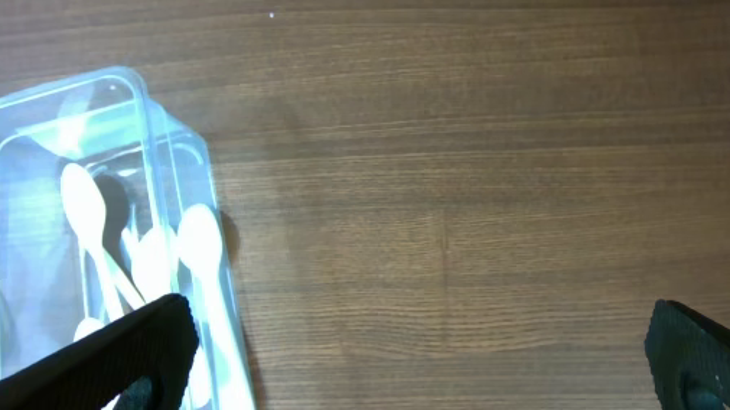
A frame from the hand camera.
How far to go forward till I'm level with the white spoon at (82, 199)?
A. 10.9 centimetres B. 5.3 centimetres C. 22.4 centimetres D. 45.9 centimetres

C

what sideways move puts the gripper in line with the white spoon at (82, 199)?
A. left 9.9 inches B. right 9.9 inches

A

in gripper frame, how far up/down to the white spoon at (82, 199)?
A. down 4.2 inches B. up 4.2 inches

A

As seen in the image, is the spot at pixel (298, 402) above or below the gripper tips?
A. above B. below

B

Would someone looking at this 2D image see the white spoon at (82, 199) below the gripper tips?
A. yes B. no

B

